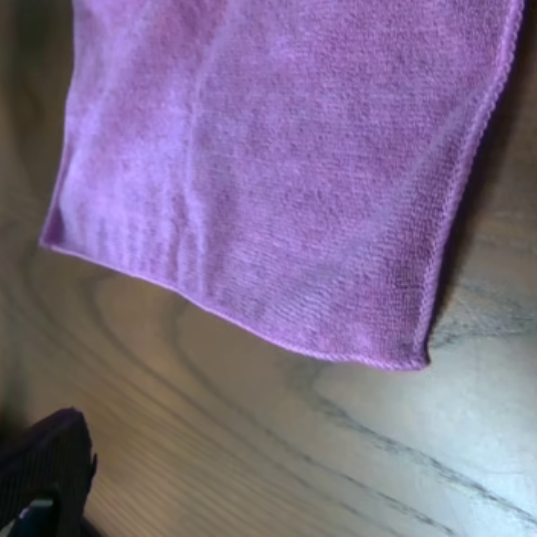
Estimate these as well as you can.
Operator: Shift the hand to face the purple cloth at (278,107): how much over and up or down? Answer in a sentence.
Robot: For the TCP to aim directly at the purple cloth at (278,107), the required in-plane correction is 1.4 cm to the left and 4.4 cm up.
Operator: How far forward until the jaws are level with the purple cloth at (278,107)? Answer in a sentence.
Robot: Measured along the approach axis, the fingertips are short of the purple cloth at (278,107) by 14.3 cm.
